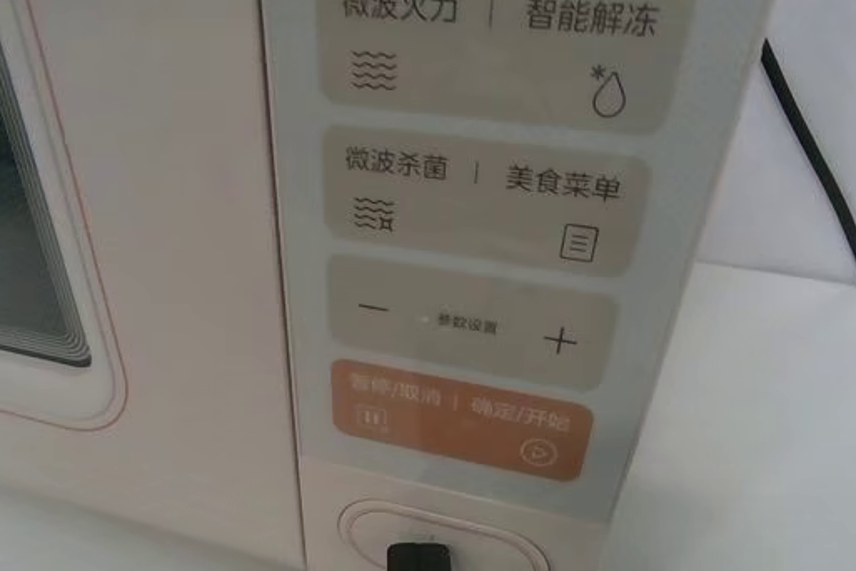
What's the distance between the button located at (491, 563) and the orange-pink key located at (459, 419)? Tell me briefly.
approx 4.8 cm
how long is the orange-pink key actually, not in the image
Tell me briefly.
Around 5.9 cm long.
